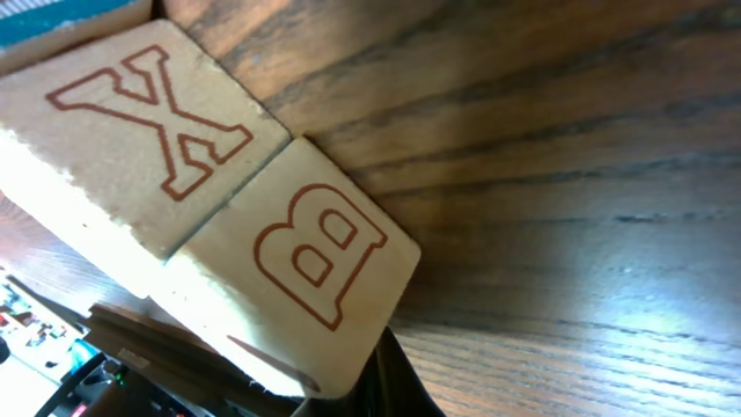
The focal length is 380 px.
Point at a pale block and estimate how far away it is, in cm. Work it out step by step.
Pixel: (137, 133)
Edge pixels: (41, 64), (207, 217)
Apparent span = √((207 - 41)² + (217 - 64)²) = 226 px
True span ≈ 3.1 cm
Distance = focal length × true span / apparent span = 380 × 3.1 / 226 = 5.2 cm
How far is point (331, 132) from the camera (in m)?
0.062
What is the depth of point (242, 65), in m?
0.062
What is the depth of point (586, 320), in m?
0.064
